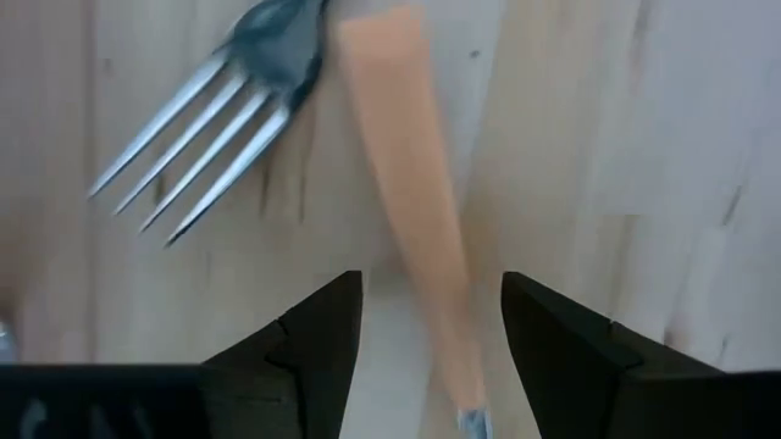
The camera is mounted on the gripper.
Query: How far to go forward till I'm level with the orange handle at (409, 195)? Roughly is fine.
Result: 1 cm
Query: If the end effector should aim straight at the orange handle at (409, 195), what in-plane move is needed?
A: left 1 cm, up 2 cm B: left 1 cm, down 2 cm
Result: A: left 1 cm, up 2 cm
